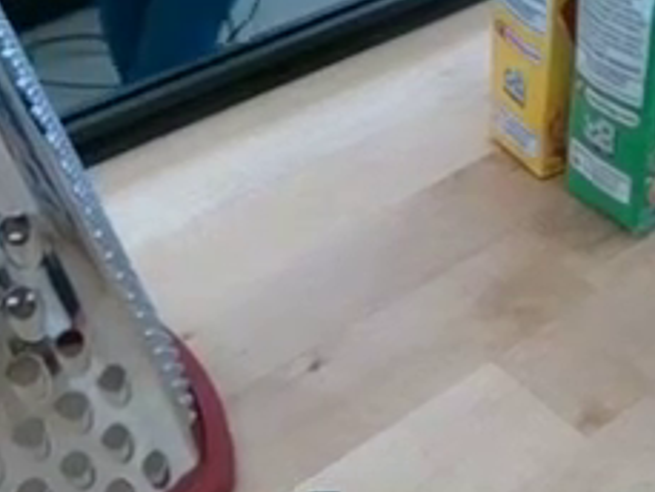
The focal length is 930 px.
Input: Would the point at (602, 459) be farther from the viewpoint than the point at (244, 301)? Answer yes or no.
Output: no
Input: Camera-to-point at (439, 101) range? (in mm)
Output: 454 mm
Input: how far the point at (439, 101) from the point at (619, 133)
(in mm)
Output: 128 mm
Input: What distance separates the point at (619, 133) from the camera? (in mm)
Output: 340 mm
Input: For my depth test, please say which of the point at (161, 124) and the point at (333, 427) is the farther object.
Output: the point at (161, 124)
Input: What's the camera's distance to the point at (233, 110)? (in mm)
Output: 464 mm
